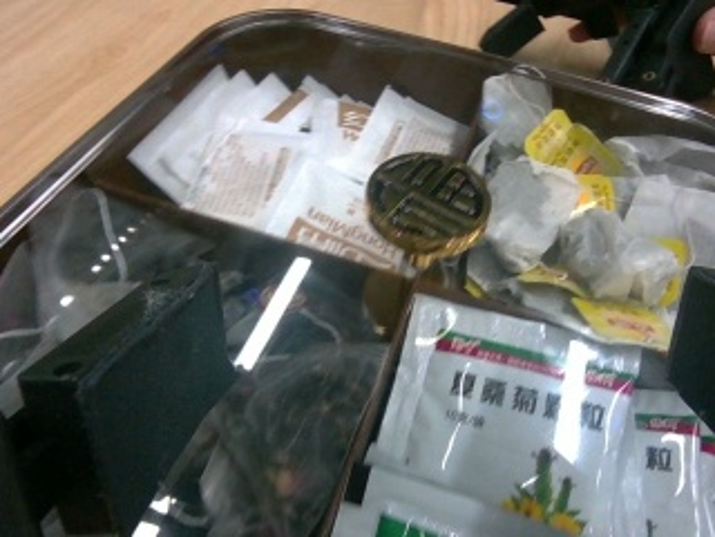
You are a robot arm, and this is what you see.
Q1. Camera distance of point [59, 309]?
A1. Looks like 150mm.

Q2. How far back from the lens is point [671, 309]?
A2. Roughly 157mm from the viewpoint.

Q3. i need the depth for point [79, 57]
A3. Roughly 318mm from the viewpoint.

